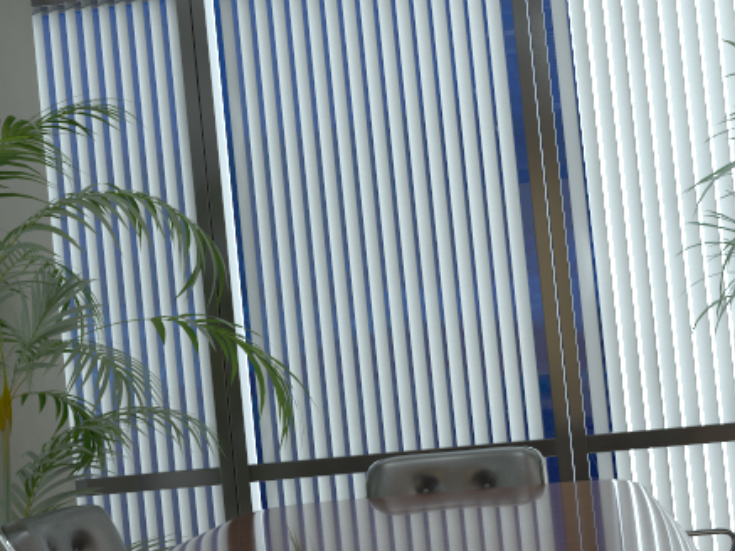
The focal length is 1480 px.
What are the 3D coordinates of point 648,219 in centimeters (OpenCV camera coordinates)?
(125, -25, 659)

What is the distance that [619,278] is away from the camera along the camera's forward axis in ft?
21.6

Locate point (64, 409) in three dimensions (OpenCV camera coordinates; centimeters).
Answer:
(-113, 50, 555)

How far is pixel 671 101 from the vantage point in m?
6.59

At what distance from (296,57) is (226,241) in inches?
35.7

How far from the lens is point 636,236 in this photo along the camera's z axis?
658cm

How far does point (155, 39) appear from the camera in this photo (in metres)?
6.93

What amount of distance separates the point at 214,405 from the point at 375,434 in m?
0.74

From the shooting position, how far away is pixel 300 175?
6.78 meters

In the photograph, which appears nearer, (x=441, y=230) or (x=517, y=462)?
(x=517, y=462)

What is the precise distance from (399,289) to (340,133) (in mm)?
768

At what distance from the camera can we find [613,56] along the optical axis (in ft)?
21.8

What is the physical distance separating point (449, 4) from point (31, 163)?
202cm

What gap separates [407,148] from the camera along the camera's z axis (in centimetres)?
678

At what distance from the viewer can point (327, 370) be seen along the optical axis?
6773mm

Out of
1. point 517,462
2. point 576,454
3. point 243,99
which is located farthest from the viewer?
point 243,99

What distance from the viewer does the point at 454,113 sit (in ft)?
21.9

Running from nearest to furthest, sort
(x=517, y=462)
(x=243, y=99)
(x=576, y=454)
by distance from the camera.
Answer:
(x=517, y=462)
(x=576, y=454)
(x=243, y=99)

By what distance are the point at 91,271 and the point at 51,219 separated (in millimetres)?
319

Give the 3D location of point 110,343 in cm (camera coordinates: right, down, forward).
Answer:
(-121, 32, 696)

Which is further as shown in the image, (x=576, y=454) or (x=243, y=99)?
(x=243, y=99)

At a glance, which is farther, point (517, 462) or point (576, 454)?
point (576, 454)

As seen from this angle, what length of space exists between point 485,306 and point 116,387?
93.5 inches
